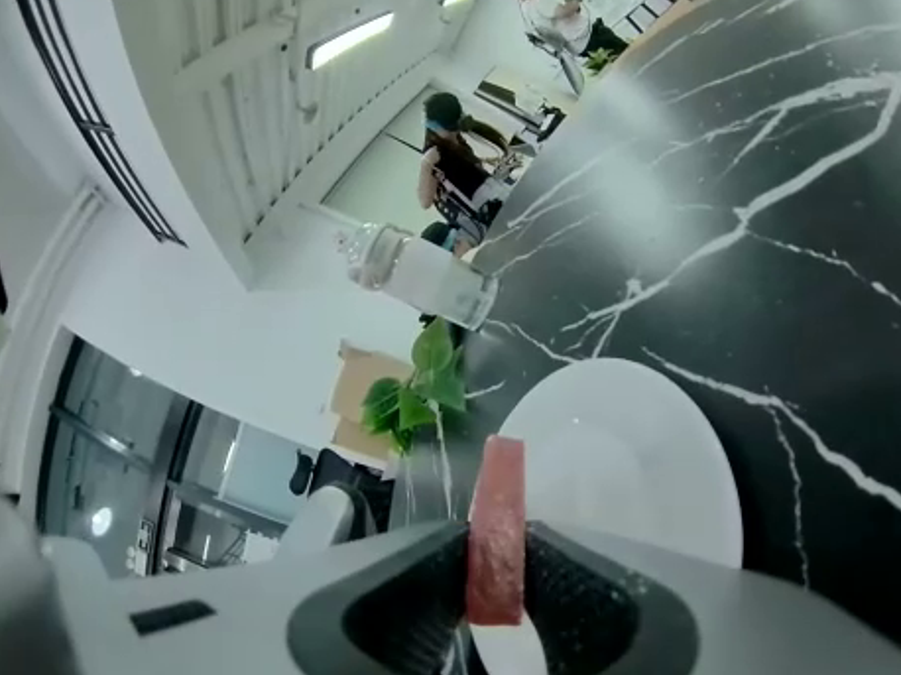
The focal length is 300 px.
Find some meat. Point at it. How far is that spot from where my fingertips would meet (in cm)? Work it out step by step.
Where the fingertips would meet: pixel (473, 516), depth ≈ 10.7 cm
Meat: pixel (498, 502), depth ≈ 10.3 cm
Ahead = object depth - fingertip depth = 10.3 - 10.7 = -0.4 cm
Right of the fingertips ≈ 0.9 cm
Down from the fingertips ≈ -0.7 cm
Total distance = √(ahead² + right² + down²) = √((-0.4)² + 0.9² + (-0.7)²) = 1.2 cm
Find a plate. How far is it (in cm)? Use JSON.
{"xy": [642, 457], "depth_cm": 9.8}
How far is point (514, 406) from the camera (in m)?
0.21
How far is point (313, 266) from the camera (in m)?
2.68
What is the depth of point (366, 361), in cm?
270.8
